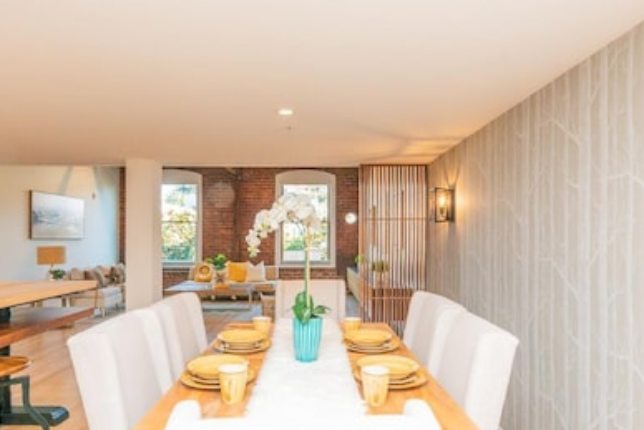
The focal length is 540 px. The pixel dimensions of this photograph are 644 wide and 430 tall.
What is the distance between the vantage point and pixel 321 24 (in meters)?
2.20

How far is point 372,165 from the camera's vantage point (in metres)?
6.42

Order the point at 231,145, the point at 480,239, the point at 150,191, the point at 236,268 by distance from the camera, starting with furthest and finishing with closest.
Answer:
the point at 236,268 > the point at 150,191 > the point at 231,145 > the point at 480,239

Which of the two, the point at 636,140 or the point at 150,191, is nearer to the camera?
the point at 636,140

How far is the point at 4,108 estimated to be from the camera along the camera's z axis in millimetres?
3618

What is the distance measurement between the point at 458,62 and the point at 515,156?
3.51 feet

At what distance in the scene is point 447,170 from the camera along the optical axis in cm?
538

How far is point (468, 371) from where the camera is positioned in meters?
1.88

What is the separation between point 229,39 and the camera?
2.37 meters

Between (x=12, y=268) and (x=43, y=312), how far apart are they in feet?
16.9

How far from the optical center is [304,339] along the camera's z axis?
2.18m

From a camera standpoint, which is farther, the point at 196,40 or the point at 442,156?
the point at 442,156

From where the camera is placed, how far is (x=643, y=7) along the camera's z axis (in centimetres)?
202

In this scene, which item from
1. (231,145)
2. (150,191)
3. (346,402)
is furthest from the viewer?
(150,191)

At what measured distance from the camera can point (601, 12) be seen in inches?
81.6

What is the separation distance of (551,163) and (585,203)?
435 mm

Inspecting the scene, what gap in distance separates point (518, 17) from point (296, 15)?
33.9 inches

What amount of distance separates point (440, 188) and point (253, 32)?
3.55 metres

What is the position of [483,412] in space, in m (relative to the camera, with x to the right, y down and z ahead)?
(0.53, 0.65, 1.76)

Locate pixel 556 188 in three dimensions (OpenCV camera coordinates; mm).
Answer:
(1226, -135, 2840)

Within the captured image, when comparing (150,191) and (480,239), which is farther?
(150,191)

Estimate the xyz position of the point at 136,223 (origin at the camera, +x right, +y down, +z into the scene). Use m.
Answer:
(-2.15, 0.10, 6.20)

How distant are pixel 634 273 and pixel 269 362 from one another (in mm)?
1498
